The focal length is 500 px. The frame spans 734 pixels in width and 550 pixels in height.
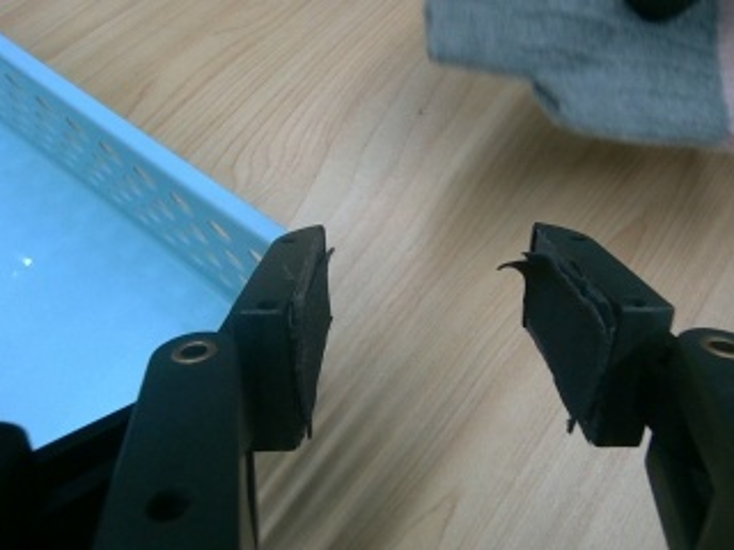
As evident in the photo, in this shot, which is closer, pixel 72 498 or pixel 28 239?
pixel 72 498

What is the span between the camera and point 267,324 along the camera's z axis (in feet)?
0.26

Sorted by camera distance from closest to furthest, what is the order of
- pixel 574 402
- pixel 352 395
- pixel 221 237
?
pixel 574 402, pixel 221 237, pixel 352 395

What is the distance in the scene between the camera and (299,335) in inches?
3.22

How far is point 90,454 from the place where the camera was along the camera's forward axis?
70 mm

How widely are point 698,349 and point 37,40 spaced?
1.092 feet

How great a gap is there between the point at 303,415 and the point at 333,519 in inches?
4.10

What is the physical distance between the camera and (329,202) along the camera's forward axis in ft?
0.73

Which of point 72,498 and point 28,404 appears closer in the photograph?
point 72,498

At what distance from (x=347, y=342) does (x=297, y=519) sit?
0.06 meters

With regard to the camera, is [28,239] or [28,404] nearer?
[28,404]

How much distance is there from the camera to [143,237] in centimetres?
21.7

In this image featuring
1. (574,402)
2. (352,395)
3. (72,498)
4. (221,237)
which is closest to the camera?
(72,498)

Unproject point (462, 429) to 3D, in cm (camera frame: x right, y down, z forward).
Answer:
(3.5, 5.7, 18.0)

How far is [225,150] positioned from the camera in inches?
9.38

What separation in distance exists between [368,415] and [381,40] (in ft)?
0.64

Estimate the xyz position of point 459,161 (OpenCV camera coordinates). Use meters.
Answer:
(0.044, -0.053, 0.231)

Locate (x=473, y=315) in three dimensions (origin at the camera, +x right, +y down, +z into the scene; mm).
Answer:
(43, 16, 199)

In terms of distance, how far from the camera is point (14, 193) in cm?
23.0

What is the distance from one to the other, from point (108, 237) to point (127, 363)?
2.29 inches

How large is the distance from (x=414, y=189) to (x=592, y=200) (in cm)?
8.1

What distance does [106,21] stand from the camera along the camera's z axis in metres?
0.28

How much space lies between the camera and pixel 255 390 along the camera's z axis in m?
0.08
